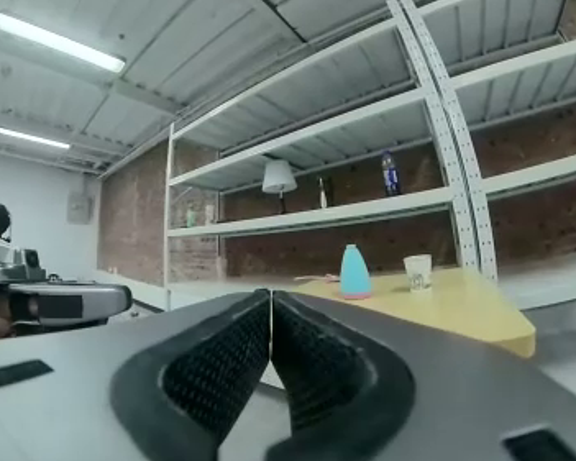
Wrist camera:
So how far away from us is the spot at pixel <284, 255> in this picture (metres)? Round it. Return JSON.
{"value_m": 2.0}
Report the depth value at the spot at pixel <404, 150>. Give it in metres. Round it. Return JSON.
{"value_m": 1.5}
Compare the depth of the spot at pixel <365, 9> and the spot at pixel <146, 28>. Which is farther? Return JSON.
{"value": "spot at pixel <146, 28>"}
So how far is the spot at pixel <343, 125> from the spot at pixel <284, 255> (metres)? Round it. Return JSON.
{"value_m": 1.2}
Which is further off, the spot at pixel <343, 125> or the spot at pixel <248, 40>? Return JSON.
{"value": "spot at pixel <248, 40>"}
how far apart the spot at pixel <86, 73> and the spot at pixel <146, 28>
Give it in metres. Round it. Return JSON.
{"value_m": 1.0}
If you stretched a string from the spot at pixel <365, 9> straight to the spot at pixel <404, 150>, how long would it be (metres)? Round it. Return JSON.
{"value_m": 1.2}
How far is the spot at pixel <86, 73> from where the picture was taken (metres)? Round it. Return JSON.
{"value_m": 1.9}
